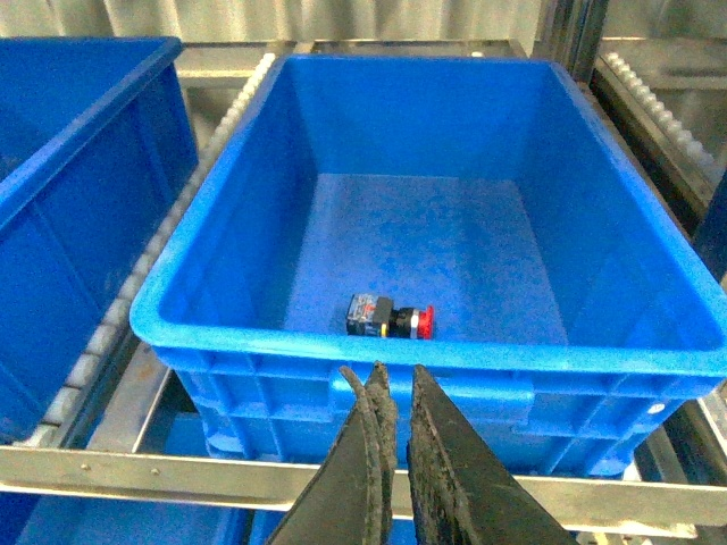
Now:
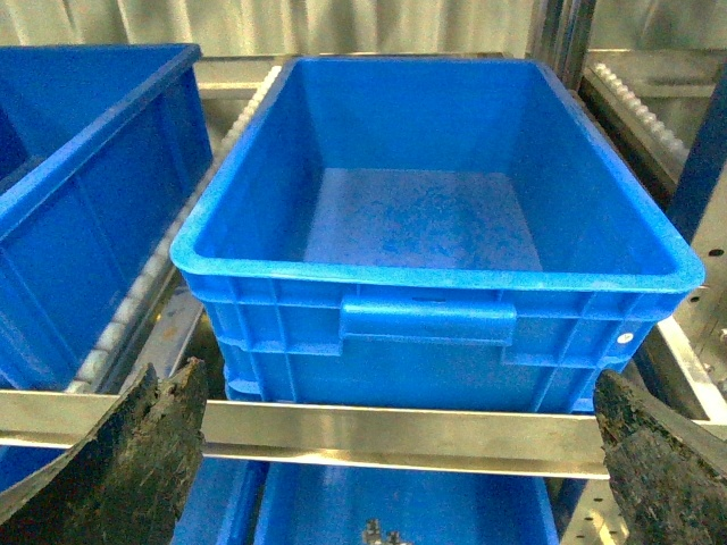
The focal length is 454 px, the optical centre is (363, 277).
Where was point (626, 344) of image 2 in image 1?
[656, 414]
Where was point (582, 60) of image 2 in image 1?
[594, 50]
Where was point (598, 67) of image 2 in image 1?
[610, 57]
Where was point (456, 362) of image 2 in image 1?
hidden
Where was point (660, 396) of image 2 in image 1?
[684, 451]
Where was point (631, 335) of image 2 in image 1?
[662, 406]
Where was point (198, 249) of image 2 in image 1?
[163, 311]
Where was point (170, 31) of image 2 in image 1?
[155, 13]
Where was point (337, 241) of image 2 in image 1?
[331, 259]
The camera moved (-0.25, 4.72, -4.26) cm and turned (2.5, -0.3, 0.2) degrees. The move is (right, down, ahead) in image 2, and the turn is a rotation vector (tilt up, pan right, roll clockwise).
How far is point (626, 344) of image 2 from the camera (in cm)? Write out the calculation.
In image 1: (656, 414)
Lens distortion: small
Corrected for the turn = (656, 414) rotated by (-2.5, 0.3, -0.2) degrees = (664, 435)
Shift in y = 435 − 344 = 91 px
Pixels from centre = 435 − 277 = 158 px
Depth = (focal length × move down − pixels from centre × move ahead) / shift = (454 × 4.72 − 158 × (-4.26)) / 91 = (2142.88 − (-673.08)) / 91 = 2815.96 / 91 = 30.9 cm
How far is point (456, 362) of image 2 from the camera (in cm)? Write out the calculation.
In image 1: hidden, so can't triangulate
Depth by eye ≈ 31.9 cm
